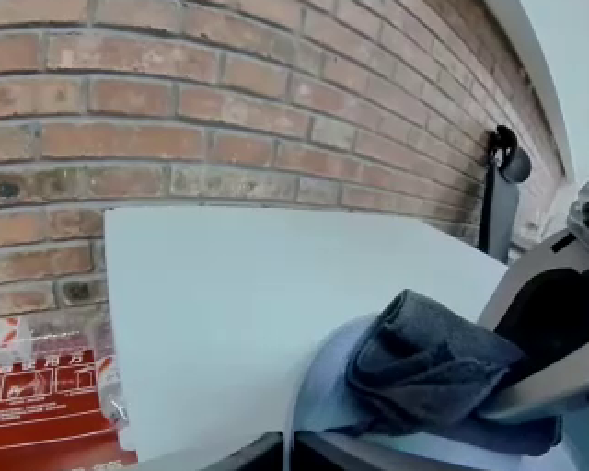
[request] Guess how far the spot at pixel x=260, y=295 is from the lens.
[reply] 0.248 meters.
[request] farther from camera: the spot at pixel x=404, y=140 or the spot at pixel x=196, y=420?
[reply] The spot at pixel x=404, y=140.
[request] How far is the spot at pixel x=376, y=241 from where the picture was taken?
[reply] 0.504 meters.
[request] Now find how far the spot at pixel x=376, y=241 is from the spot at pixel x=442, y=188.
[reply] 0.540 meters.
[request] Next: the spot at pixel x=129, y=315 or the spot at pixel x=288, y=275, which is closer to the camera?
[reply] The spot at pixel x=129, y=315.
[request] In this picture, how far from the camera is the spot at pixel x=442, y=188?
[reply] 0.885 meters.
